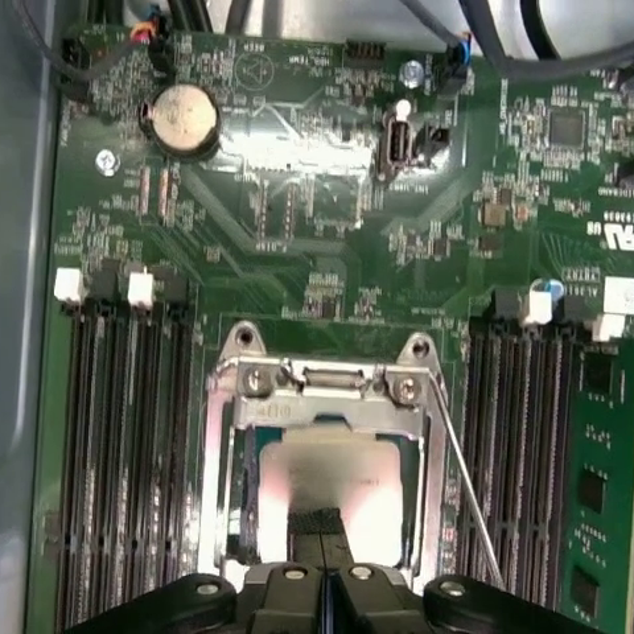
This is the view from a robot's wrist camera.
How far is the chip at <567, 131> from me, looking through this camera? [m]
Somewhere near 0.169 m.
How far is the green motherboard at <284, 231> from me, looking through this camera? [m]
Somewhere near 0.166 m.
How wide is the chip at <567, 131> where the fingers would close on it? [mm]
Looks like 11 mm.
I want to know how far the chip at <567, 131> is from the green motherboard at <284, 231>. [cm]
Close to 9.8 cm.
